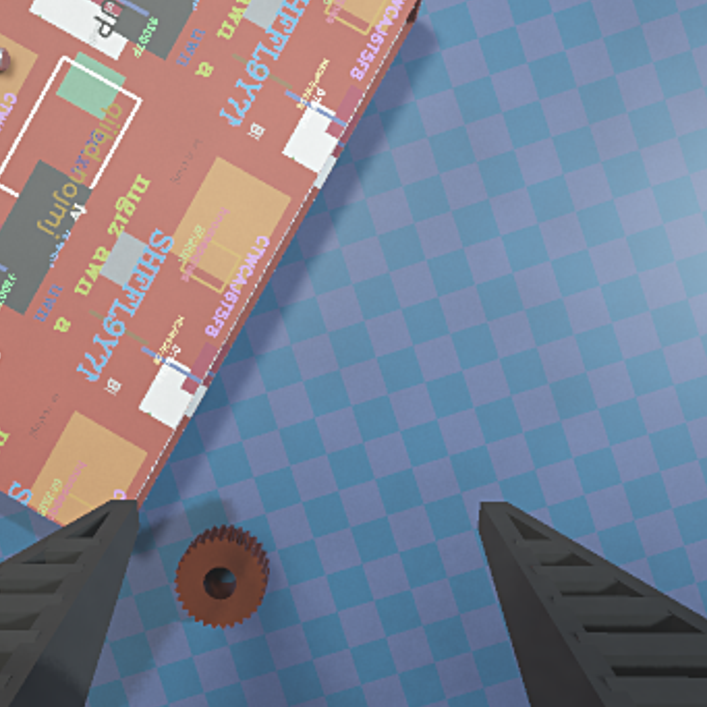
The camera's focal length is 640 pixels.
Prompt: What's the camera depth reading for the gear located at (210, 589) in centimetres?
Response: approximately 16.6 cm

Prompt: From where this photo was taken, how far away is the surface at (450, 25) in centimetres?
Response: approximately 16.9 cm

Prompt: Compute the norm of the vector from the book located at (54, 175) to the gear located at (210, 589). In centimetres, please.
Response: approximately 11.1 cm

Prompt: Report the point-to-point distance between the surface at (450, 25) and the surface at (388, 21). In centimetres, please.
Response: approximately 2.7 cm

